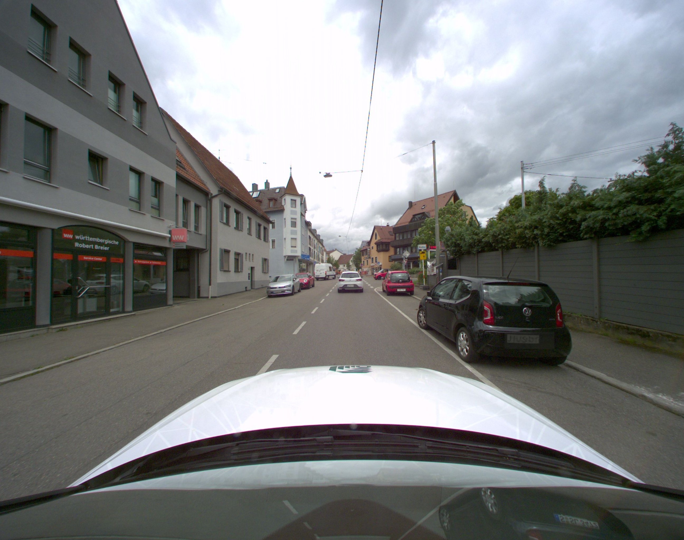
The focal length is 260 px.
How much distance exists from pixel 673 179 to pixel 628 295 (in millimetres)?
2232

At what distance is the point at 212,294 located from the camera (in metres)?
15.9

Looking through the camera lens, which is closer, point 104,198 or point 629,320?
point 629,320

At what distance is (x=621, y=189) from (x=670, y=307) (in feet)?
7.95

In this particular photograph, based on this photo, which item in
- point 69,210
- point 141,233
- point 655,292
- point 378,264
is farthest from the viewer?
point 378,264

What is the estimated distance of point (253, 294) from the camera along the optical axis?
18.3m

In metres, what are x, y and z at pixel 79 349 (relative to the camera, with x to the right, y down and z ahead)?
(-5.93, 1.78, 5.68)

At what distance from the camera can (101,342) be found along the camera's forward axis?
20.6 feet

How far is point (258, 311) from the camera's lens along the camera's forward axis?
10.3 meters

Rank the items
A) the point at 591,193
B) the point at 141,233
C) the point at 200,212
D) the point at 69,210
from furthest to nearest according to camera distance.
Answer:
1. the point at 200,212
2. the point at 141,233
3. the point at 69,210
4. the point at 591,193

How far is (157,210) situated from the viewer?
11439 millimetres

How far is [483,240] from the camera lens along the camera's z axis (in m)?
10.2

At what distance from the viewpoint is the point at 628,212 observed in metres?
4.89

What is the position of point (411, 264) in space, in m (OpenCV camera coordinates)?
(11.96, -0.78, 47.66)

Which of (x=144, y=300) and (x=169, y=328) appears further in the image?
(x=144, y=300)

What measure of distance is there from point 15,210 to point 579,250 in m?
14.0

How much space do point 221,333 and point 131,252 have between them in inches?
257

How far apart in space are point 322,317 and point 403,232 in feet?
144

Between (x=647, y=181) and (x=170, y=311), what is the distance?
14866 millimetres

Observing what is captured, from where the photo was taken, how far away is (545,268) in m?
7.38

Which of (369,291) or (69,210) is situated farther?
(369,291)

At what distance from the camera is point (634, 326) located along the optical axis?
5.04 metres

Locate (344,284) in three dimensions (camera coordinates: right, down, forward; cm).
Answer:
(-17, 104, 1645)
